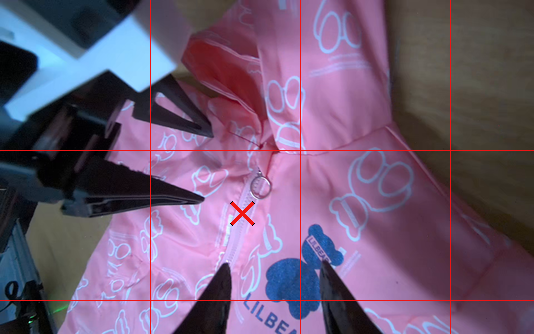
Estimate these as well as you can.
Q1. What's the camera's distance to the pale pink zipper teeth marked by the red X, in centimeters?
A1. The pale pink zipper teeth marked by the red X lies at roughly 18.2 cm from the camera.

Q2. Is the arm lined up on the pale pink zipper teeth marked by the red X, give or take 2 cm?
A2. no

